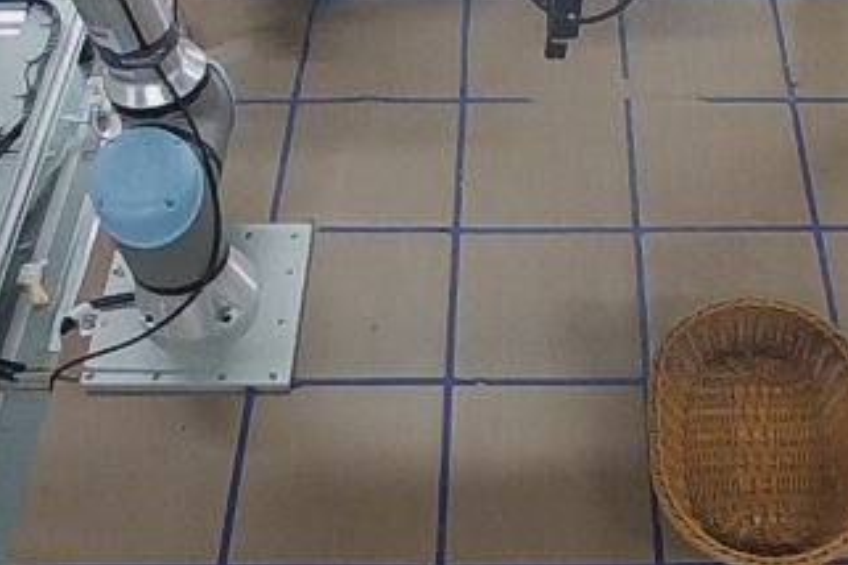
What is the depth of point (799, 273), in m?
1.260
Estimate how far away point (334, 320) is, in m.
1.231
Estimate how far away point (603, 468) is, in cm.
112.2
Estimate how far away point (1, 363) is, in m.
2.136
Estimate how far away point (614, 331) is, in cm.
122.0
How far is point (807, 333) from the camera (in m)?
1.147
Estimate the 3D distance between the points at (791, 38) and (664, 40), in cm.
19.7
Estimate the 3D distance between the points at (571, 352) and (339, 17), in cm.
72.2
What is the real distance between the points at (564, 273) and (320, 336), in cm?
32.2
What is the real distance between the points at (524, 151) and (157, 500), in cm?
68.5
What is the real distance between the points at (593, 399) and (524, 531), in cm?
18.8
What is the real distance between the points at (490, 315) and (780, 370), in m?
0.367
